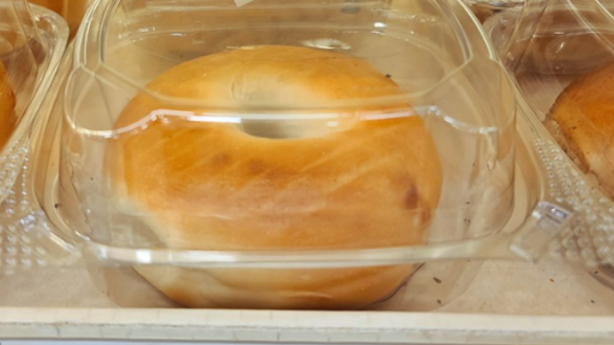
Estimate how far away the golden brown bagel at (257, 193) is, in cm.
28.3
